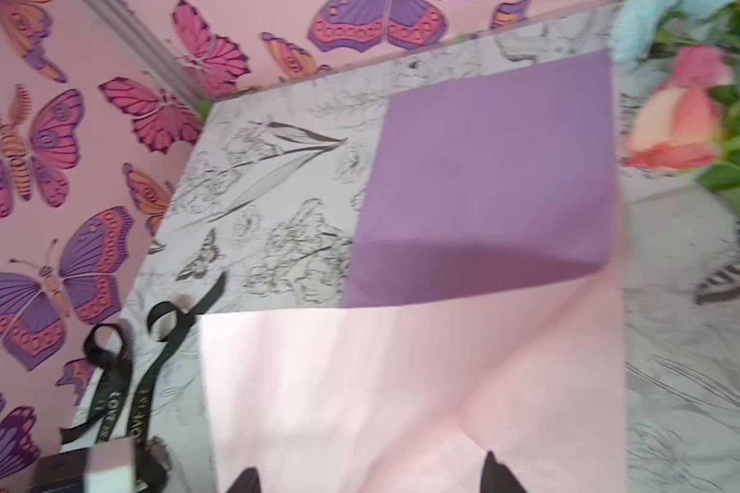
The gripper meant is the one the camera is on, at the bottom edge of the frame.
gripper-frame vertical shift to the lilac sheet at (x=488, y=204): Down by 5.6 cm
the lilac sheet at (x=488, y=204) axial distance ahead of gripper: 33.4 cm
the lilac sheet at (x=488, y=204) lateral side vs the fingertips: Right
